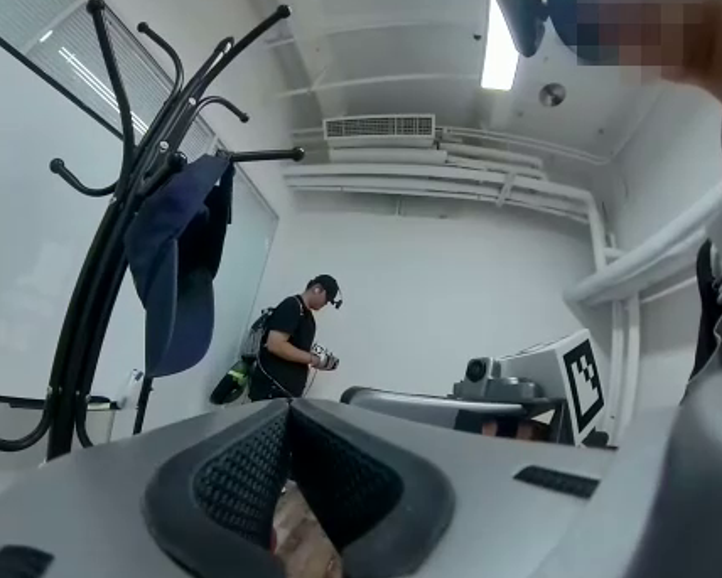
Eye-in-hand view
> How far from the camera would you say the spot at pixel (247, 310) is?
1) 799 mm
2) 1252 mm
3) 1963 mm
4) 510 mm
3
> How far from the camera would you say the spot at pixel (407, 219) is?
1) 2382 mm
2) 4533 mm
1
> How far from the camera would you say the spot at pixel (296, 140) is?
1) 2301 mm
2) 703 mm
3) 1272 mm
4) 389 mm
1
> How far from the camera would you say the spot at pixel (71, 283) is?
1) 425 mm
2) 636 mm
2
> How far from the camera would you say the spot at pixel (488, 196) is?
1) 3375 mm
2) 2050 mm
2
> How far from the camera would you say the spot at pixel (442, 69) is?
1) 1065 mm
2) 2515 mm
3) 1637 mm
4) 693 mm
3
